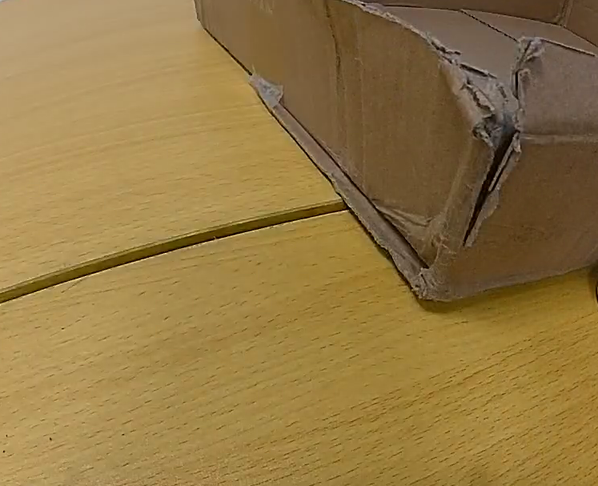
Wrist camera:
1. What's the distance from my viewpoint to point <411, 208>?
14.8 centimetres
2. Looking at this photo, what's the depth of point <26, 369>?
13.0 centimetres
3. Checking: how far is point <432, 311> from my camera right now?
15.4 centimetres
